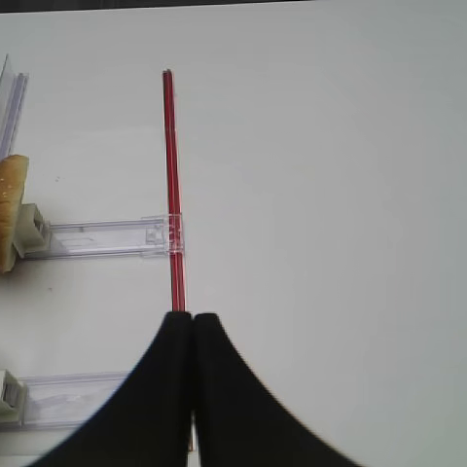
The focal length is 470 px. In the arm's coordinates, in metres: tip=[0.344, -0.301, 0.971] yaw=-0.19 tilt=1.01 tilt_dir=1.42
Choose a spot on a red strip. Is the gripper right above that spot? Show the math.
Red strip: pixel (171, 185)
Where the gripper would land: (208, 455)
Error right in the image ~ -0.027 m
Error up in the image ~ 0.200 m
Image right, in the arm's axes = (cos(yaw), sin(yaw)) = (cos(-0.19), sin(-0.19)) = (0.982, -0.189)
Image up, in the arm's axes = (-sin(yaw), cos(yaw)) = (0.189, 0.982)
Move = error right * image right + error up * image up = -0.027 * (0.982, -0.189) + 0.200 * (0.189, 0.982) = (0.011, 0.202) m
Goal = tip + move = (0.344, -0.301) + (0.011, 0.202) = (0.355, -0.099) m
Distance to move = sqrt(0.011**2 + 0.202**2) = 0.202 m
Lined up (within 0.02 m)? 0.202 >= 0.02, so no
